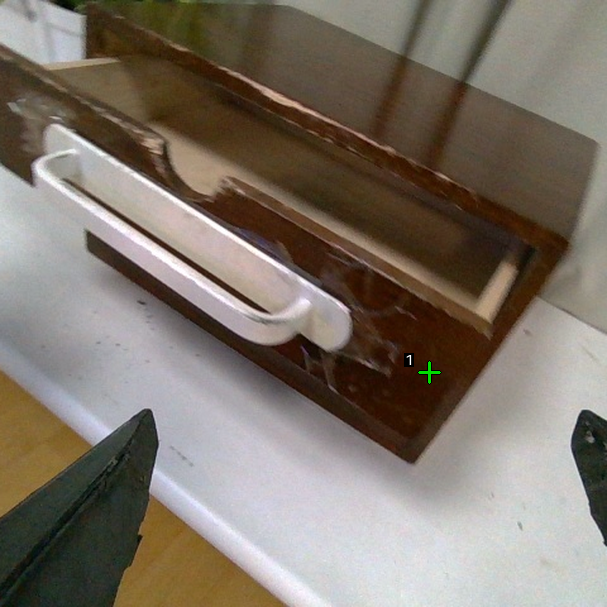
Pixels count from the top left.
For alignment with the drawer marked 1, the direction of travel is right.
